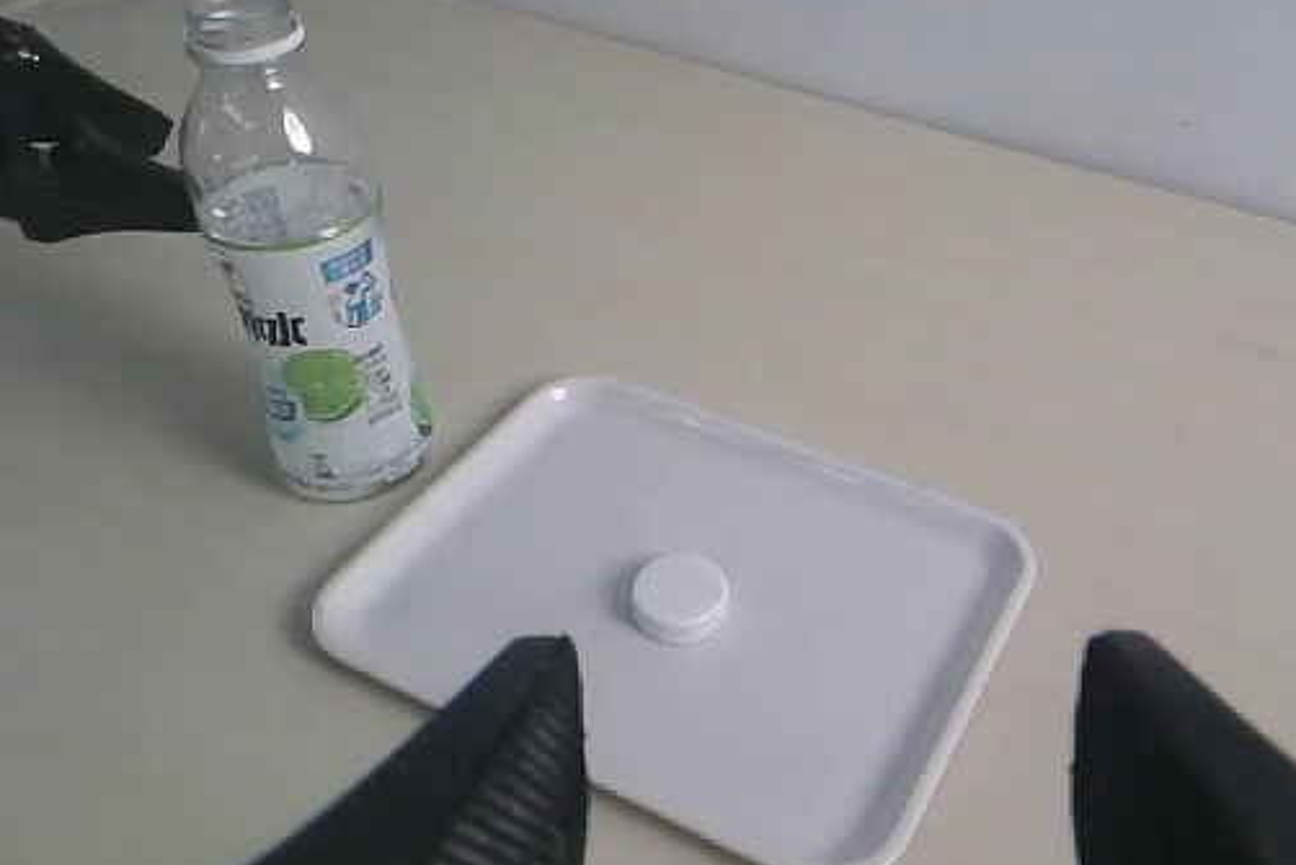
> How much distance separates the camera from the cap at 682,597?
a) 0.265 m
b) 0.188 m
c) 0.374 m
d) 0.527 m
d) 0.527 m
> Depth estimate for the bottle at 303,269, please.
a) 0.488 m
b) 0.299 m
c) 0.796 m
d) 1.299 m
a) 0.488 m
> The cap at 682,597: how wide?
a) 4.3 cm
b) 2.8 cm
a) 4.3 cm
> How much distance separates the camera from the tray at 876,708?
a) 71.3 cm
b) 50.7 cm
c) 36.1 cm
b) 50.7 cm
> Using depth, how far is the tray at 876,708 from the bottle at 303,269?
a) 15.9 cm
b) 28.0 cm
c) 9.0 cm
b) 28.0 cm
